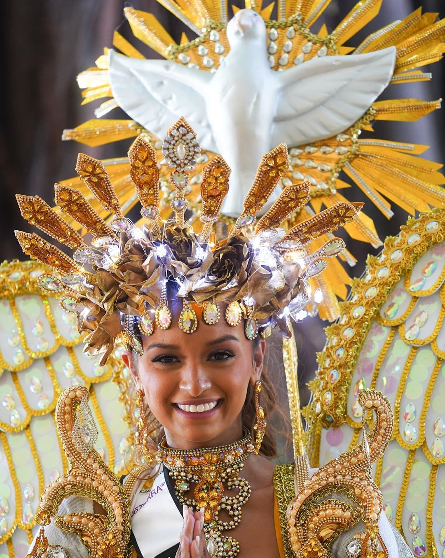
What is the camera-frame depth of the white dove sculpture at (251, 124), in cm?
519.9
